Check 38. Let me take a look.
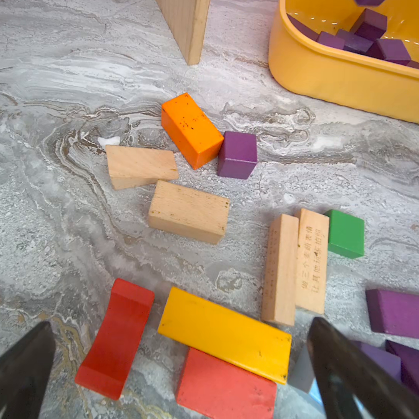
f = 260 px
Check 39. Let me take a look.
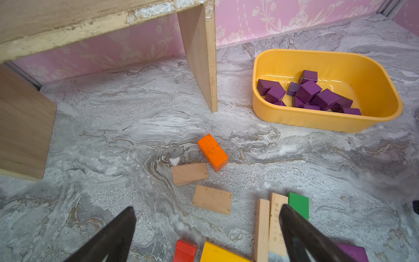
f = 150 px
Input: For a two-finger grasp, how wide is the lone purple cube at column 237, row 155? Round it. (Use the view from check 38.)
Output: 3 cm.
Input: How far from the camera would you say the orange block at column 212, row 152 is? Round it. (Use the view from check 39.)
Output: 27 cm.
